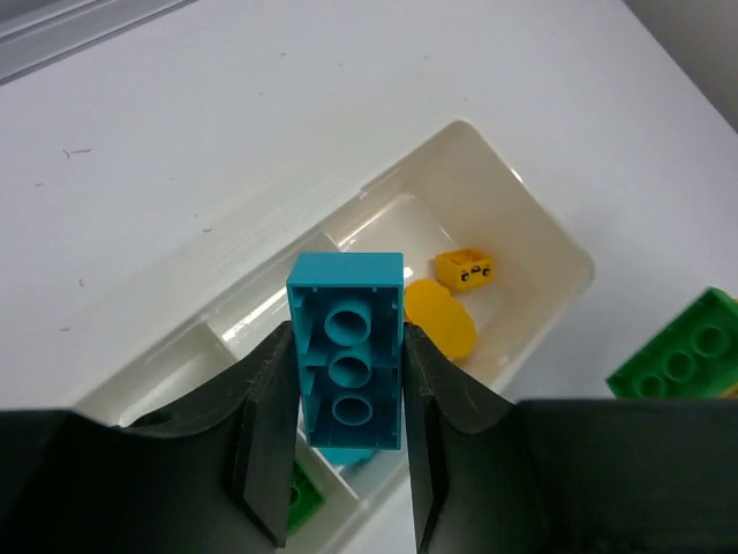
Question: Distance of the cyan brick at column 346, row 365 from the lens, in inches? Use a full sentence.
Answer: The distance from the camera to the cyan brick at column 346, row 365 is 5.5 inches.

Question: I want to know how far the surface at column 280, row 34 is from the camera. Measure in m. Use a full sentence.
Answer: The surface at column 280, row 34 has a depth from the camera of 0.381 metres.

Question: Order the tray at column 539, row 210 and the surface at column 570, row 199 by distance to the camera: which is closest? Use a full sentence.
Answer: Depth-wise, of the tray at column 539, row 210 and the surface at column 570, row 199, the nearer is the tray at column 539, row 210.

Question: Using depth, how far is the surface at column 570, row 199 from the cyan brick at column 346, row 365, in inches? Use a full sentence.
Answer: Measured point to point, the surface at column 570, row 199 and the cyan brick at column 346, row 365 are 14.3 inches apart.

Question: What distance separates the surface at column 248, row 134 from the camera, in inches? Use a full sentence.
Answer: The camera is separated from the surface at column 248, row 134 by 13.7 inches.

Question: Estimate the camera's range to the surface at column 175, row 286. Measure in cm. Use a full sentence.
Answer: The camera sees the surface at column 175, row 286 at a depth of 30.6 centimetres.

